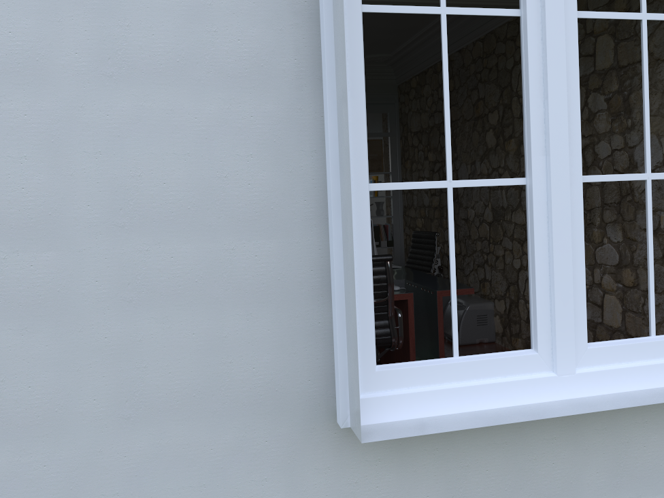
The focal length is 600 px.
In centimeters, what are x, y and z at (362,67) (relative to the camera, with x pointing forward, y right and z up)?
(179, 9, 55)

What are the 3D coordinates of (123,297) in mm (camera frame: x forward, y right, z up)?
(1807, -622, -144)

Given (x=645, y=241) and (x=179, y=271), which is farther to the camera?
(x=645, y=241)

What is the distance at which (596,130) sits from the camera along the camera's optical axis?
3.94 meters

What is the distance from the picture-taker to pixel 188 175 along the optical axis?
1.82 metres

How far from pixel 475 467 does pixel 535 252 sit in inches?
30.1

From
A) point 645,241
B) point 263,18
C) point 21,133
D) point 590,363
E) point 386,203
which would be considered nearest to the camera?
point 21,133

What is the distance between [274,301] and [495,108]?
12.9ft

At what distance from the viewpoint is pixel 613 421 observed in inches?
87.2

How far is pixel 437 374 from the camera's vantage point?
1916 mm

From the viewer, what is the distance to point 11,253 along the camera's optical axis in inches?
68.1

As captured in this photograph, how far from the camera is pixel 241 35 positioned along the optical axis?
1.82 meters

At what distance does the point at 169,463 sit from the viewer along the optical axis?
6.14 feet

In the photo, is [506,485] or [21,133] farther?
[506,485]

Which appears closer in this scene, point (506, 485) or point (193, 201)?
point (193, 201)

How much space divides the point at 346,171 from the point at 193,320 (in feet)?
2.16

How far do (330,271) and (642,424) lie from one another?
1331mm

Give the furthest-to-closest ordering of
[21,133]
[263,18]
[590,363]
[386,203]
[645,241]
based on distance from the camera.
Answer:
[386,203]
[645,241]
[590,363]
[263,18]
[21,133]

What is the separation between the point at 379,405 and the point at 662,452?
1175 millimetres

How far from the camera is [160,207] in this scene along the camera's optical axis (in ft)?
5.94

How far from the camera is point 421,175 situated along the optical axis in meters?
7.04

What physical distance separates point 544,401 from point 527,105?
3.16 ft

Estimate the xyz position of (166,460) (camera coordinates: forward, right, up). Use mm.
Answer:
(1869, -503, -640)
